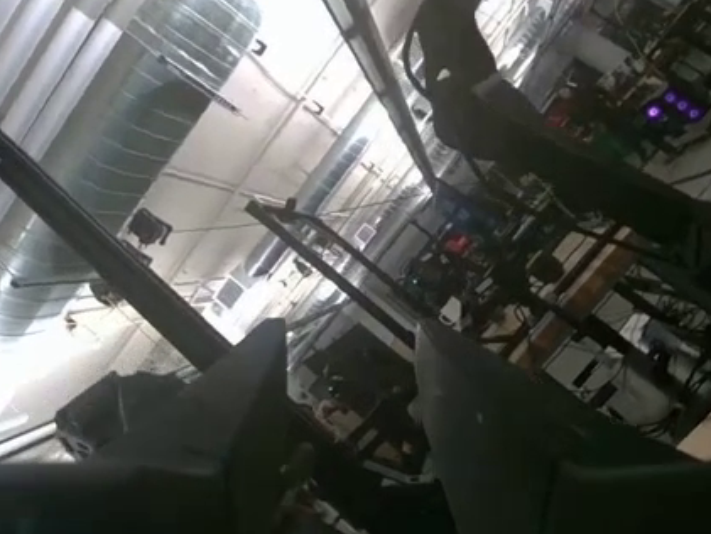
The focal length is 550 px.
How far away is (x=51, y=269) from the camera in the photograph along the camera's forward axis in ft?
8.729

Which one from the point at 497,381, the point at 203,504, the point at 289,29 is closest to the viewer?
the point at 203,504

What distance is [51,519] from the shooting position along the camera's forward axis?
1.30 inches

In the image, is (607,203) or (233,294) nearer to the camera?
(607,203)

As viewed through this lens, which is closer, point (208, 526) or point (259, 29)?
point (208, 526)

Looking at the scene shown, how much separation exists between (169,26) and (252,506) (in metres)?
2.568

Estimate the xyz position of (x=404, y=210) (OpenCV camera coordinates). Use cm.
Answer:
(42.3, -50.8, 489.7)

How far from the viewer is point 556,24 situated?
15.855 feet

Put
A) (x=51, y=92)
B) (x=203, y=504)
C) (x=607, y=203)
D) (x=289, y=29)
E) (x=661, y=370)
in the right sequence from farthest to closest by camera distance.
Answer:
(x=289, y=29), (x=661, y=370), (x=51, y=92), (x=607, y=203), (x=203, y=504)

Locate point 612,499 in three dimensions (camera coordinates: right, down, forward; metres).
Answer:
(0.025, 0.022, 0.055)

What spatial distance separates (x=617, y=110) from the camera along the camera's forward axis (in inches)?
193.04

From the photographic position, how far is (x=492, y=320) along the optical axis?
2.242m

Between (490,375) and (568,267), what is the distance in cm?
205.5

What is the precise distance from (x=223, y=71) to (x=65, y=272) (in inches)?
53.28

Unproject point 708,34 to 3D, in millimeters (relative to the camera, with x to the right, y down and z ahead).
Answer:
(2997, -1985, 4804)

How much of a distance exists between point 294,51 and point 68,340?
96.21 inches

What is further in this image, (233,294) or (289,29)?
(233,294)

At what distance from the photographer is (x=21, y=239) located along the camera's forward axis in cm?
237.3

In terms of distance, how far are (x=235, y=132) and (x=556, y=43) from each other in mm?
3038

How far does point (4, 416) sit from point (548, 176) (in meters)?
3.755

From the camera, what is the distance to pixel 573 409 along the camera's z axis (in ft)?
0.239

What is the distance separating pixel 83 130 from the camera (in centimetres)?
226.9

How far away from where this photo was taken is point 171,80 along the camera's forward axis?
2495mm
